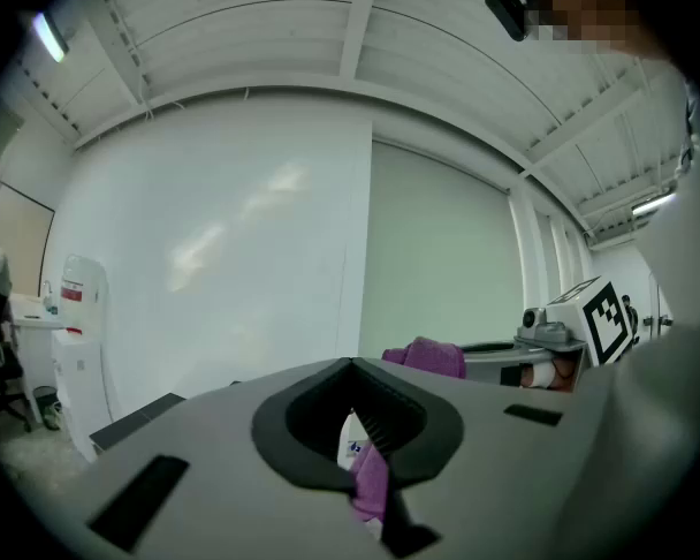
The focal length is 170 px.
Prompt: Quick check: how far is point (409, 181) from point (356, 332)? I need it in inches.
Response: 42.7 in

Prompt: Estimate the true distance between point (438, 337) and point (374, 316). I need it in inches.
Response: 17.9 in

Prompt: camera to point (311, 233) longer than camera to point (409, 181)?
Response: No

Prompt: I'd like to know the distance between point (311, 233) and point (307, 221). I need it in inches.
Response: 2.4 in

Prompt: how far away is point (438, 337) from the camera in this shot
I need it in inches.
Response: 39.5 in

